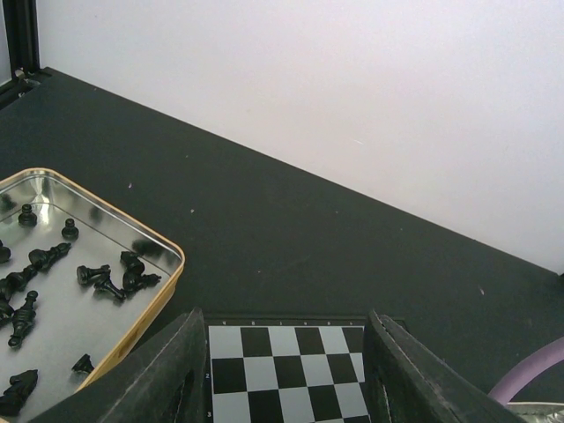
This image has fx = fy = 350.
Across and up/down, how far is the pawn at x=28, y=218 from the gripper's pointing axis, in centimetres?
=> The in-plane displacement from the gripper axis to the pawn at x=28, y=218 amounts to 26.6 centimetres to the left and 8.4 centimetres down.
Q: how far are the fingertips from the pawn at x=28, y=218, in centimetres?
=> Around 36.7 centimetres, I'd say.
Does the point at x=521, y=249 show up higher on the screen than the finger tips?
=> Yes.
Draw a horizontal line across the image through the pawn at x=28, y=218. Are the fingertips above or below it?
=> The fingertips appear below the pawn at x=28, y=218 in the image.
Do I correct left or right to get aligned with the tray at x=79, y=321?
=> It's left for the tray at x=79, y=321.
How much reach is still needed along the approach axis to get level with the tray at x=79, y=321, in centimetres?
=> 16.3 centimetres or so.
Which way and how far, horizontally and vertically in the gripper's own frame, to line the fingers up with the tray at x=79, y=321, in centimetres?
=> It's 18.8 centimetres to the left and 15.1 centimetres down.
